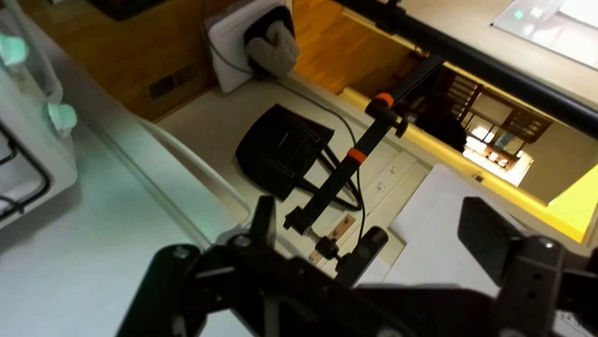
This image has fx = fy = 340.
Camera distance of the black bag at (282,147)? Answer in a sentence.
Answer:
The black bag at (282,147) lies at roughly 5.6 feet from the camera.
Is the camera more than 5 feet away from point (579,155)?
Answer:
yes
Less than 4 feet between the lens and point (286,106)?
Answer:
no
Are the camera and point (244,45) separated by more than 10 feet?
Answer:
no
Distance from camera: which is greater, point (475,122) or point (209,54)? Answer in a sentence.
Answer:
Seen from the camera, of point (475,122) and point (209,54) the further one is point (475,122).
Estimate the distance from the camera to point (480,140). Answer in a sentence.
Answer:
The depth at point (480,140) is 7.8 feet.
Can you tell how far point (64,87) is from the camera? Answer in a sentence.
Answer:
Along the camera's viewing axis, point (64,87) is 2.8 feet out.
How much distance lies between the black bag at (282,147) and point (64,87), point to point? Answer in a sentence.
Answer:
The segment joining the black bag at (282,147) and point (64,87) has a length of 3.3 feet.
